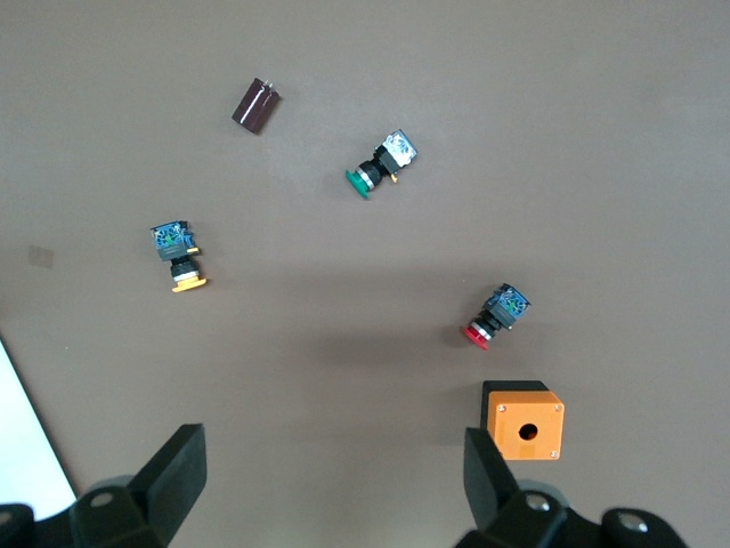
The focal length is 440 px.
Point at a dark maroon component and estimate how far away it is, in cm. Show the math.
Pixel: (257, 105)
Edges: (244, 127), (270, 84)
Size in the image = √((270 - 244)² + (127 - 84)²) = 50 px
Physical size ≈ 5.3 cm
Distance from the camera = focal length × physical size / size in the image = 440 × 5.3 / 50 = 46.6 cm
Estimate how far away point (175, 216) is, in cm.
52.0
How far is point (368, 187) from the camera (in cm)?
48.8
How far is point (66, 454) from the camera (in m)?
0.58
